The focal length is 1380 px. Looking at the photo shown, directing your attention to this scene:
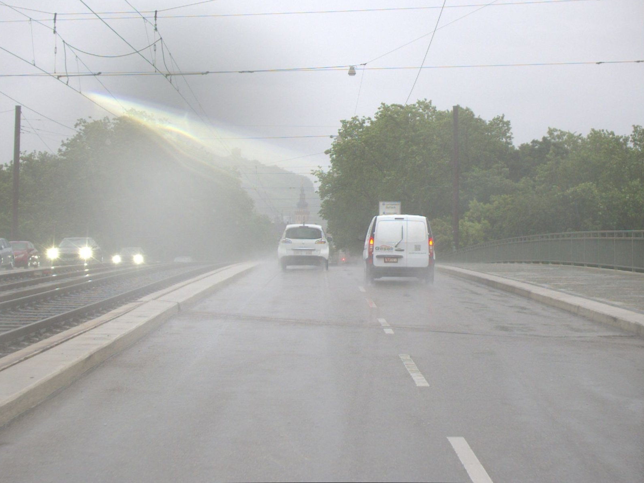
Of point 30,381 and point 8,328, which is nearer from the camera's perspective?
point 30,381

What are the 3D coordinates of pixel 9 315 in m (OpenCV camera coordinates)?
(-4.92, 1.15, 21.77)

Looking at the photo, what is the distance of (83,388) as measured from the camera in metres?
12.6

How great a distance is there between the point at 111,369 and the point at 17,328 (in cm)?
582

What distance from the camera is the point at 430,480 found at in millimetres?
8155

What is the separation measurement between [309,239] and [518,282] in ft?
52.2

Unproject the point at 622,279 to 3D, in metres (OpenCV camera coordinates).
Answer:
(9.24, 1.16, 42.24)

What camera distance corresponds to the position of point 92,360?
1342 centimetres

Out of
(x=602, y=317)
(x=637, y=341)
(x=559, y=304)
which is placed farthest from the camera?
(x=559, y=304)

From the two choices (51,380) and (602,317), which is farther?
(602,317)

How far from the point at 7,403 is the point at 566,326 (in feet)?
39.1

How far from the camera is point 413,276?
3424cm

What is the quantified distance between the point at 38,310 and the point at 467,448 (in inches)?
592

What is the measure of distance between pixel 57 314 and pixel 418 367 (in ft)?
31.5

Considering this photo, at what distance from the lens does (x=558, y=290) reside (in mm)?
28104

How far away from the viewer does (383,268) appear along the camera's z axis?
33811 mm

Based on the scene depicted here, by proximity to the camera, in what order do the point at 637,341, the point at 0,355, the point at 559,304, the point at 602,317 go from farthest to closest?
the point at 559,304
the point at 602,317
the point at 637,341
the point at 0,355

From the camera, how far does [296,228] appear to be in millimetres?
47795

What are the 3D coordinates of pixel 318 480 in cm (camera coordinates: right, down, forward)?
(-2, 142, 822)

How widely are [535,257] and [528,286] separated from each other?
3073 cm

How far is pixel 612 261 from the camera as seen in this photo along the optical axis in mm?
44070

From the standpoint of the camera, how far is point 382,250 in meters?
34.1

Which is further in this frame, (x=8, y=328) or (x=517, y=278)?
(x=517, y=278)
